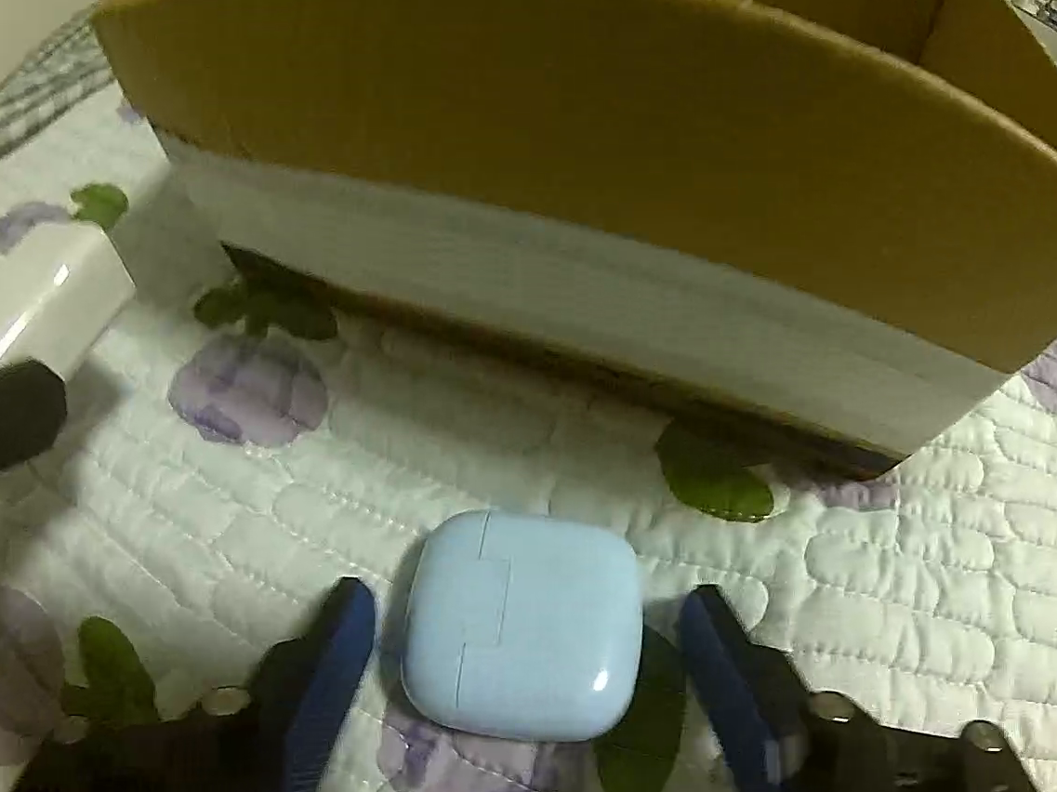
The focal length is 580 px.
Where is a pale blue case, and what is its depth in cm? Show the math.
Position in the image: (521, 611)
Edge pixels: (407, 614), (641, 640)
Size in pixels = √((641 - 407)² + (640 - 614)²) = 235 px
Real size ≈ 4.7 cm
Distance from the camera = focal length · real size / size in pixels = 580 · 4.7 / 235 = 11.6 cm
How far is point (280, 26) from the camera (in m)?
0.074
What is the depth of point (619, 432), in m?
0.145
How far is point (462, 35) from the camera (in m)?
0.069
